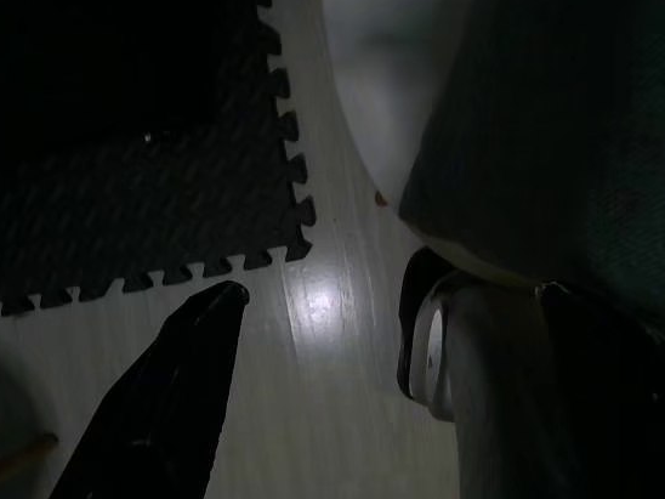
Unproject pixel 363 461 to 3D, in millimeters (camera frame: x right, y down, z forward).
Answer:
(41, 278, 650)

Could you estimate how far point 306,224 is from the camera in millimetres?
614

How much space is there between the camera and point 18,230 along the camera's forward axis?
0.645 metres

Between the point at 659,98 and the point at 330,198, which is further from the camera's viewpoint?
the point at 330,198

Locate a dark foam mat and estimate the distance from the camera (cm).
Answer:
(124, 187), 62.1 cm

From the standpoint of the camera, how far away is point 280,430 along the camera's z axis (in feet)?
2.142

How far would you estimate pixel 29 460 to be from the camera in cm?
64.3

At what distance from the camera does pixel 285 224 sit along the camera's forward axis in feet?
2.009

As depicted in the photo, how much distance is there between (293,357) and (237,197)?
0.704 feet

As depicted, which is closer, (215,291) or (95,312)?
(215,291)

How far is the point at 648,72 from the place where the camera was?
0.329 ft

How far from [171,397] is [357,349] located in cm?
57.2

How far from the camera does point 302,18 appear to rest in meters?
0.594

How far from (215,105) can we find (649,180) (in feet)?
1.842

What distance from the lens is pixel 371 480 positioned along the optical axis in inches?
25.64

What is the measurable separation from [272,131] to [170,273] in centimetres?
21.9

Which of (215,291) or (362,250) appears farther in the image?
(362,250)

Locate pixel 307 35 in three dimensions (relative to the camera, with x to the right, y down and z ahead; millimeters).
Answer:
(-29, -257, 595)
